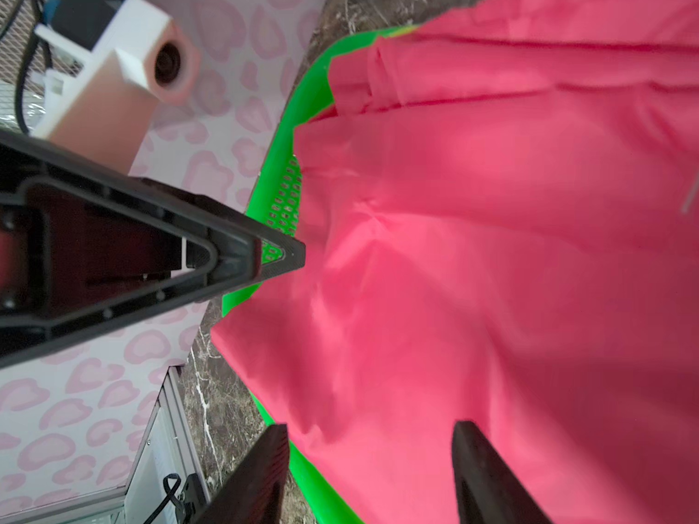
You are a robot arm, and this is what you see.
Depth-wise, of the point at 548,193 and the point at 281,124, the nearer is the point at 548,193.
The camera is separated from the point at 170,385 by sixty-two centimetres.
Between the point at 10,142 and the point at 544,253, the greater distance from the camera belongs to the point at 544,253.
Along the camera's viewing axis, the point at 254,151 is fifty-six centimetres out.
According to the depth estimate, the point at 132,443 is sixty-five centimetres from the camera.
